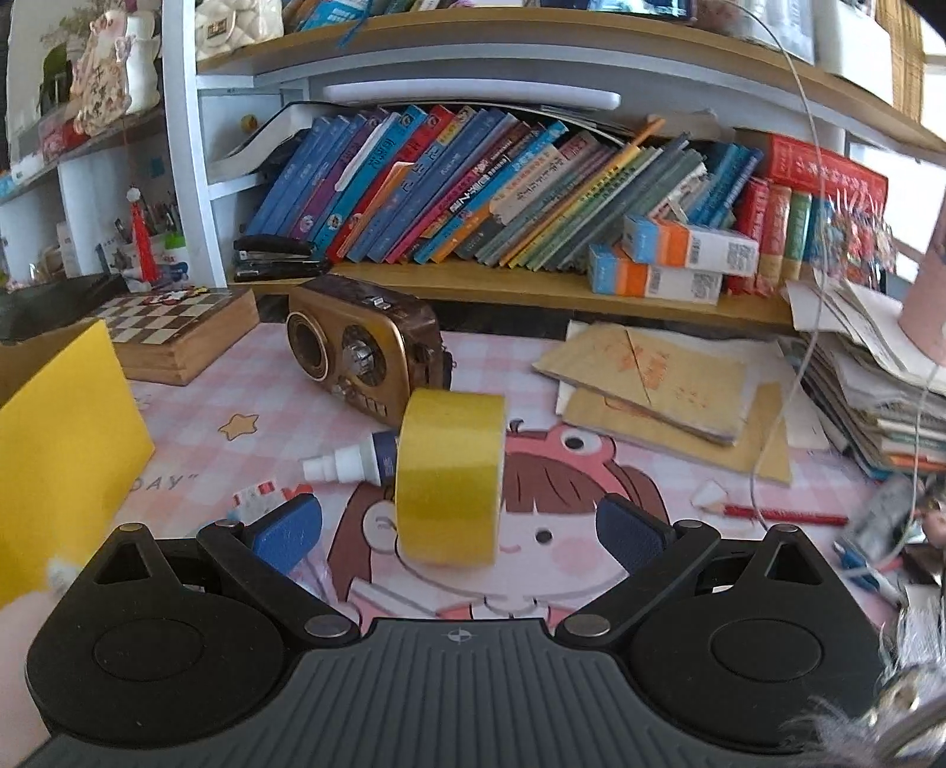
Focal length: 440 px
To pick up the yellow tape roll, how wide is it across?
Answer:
About 4.4 cm across.
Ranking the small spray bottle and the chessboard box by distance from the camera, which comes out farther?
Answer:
The chessboard box is deeper.
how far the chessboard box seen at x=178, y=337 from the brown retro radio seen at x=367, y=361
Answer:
Around 22.7 cm.
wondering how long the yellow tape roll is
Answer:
Probably 8.1 cm.
